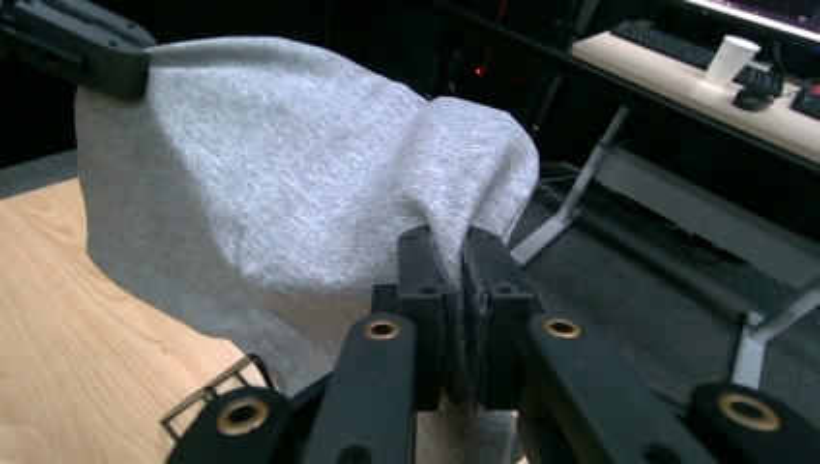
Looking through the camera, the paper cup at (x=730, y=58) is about 37 in away.
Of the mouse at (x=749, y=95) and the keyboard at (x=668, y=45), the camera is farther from the keyboard.
